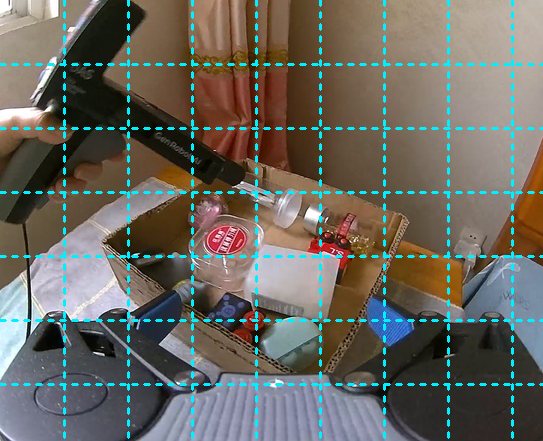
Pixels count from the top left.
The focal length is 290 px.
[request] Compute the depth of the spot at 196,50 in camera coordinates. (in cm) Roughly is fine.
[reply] 61cm
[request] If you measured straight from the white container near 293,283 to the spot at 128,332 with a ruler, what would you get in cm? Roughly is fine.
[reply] 20cm
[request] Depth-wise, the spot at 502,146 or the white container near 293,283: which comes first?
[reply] the white container near 293,283
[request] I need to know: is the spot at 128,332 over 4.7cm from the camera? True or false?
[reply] true
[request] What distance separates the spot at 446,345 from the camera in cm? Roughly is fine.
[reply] 8cm
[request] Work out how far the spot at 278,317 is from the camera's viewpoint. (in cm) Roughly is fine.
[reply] 27cm
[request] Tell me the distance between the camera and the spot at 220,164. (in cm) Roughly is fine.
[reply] 19cm
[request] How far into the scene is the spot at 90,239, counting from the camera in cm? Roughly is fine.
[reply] 37cm
